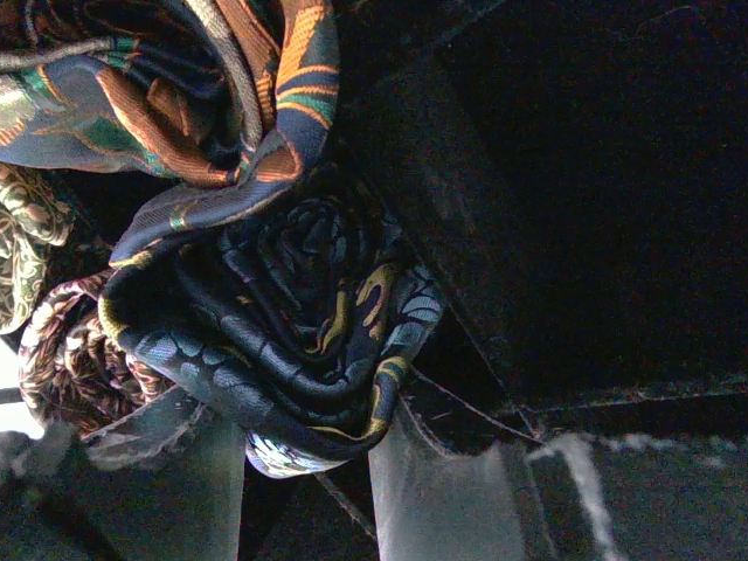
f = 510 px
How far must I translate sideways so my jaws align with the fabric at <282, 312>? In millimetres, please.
left by 5 mm
